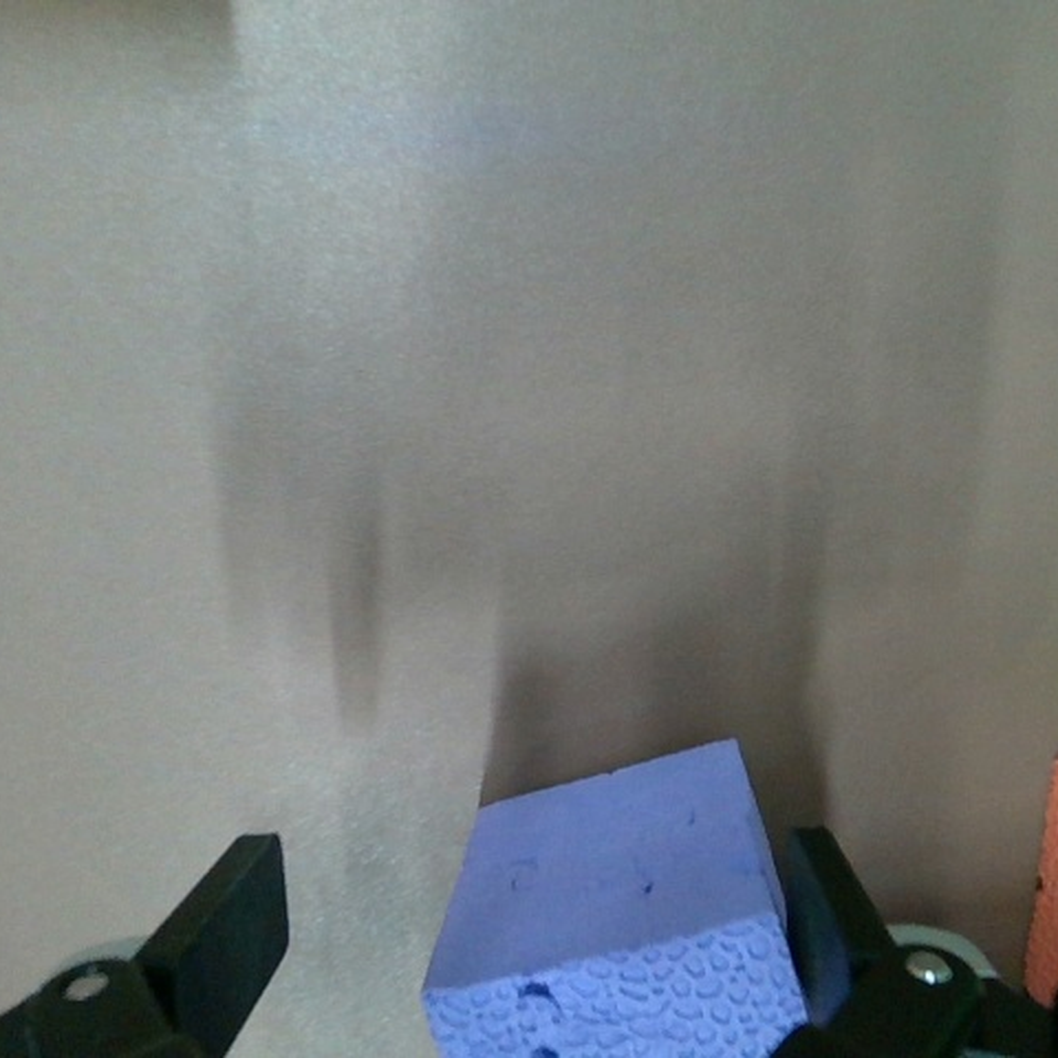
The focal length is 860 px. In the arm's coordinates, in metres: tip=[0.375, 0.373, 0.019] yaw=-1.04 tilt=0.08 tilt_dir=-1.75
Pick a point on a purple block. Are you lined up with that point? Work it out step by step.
Purple block: pixel (616, 924)
Going straight down, the gripper lands at: (537, 843)
Offset right in the picture ~ 0.013 m
Offset up in the picture ~ 0.002 m
Picture right, in the arm's axes = (cos(yaw), sin(yaw)) = (cos(-1.04), sin(-1.04)) = (0.506, -0.862)
Picture up, in the arm's axes = (-sin(yaw), cos(yaw)) = (0.862, 0.506)
Move = offset right * picture right + offset up * picture up = 0.013 * (0.506, -0.862) + 0.002 * (0.862, 0.506) = (0.008, -0.010) m
Target = tip + move = (0.375, 0.373) + (0.008, -0.010) = (0.383, 0.363) m
Length of the move = sqrt(0.008**2 + (-0.010)**2) = 0.013 m
Lined up (within 0.02 m)? 0.013 < 0.02, so yes
